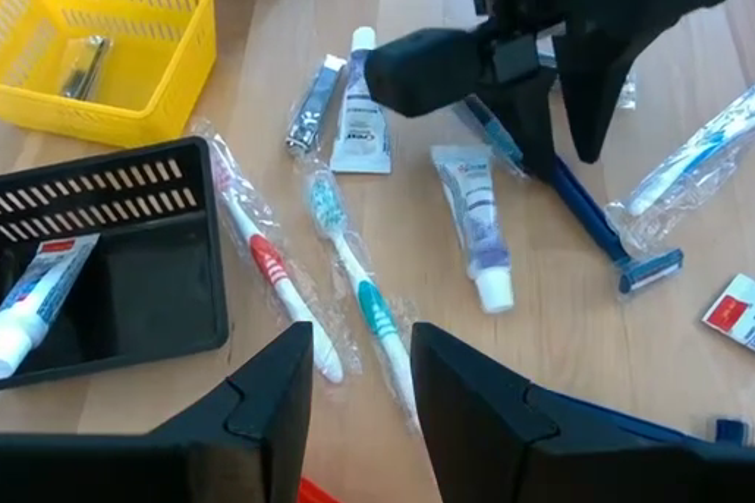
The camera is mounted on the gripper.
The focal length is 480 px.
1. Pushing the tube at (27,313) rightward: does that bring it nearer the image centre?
yes
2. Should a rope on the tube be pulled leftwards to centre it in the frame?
no
